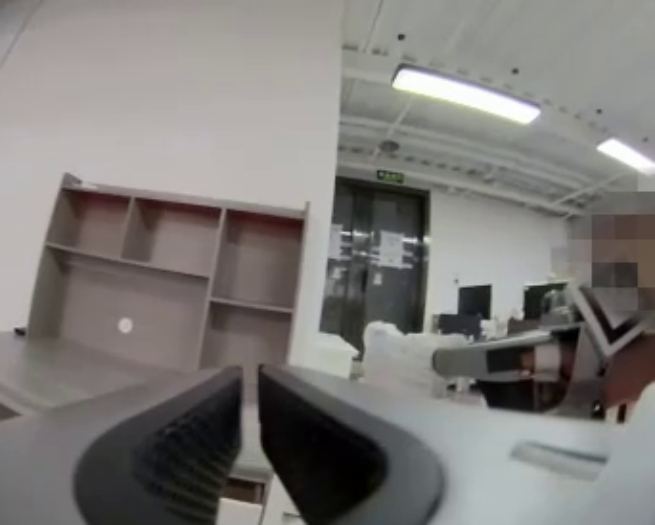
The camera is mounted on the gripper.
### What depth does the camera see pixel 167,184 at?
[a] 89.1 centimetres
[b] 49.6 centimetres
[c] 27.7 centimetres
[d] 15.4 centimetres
a

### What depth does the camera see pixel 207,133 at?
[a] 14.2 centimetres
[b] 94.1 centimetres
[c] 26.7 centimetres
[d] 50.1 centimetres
b

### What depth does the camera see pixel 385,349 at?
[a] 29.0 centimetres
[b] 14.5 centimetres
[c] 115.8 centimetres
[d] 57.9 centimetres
a

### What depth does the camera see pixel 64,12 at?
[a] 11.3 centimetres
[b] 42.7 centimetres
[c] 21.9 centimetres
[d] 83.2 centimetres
d

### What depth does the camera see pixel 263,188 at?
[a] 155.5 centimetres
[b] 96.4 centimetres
b

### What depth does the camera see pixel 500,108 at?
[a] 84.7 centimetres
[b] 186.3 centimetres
b

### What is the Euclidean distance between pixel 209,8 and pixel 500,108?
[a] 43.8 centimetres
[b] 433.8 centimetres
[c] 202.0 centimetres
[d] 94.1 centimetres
c

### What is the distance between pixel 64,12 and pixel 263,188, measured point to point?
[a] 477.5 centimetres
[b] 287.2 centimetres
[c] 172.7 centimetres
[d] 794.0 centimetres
c

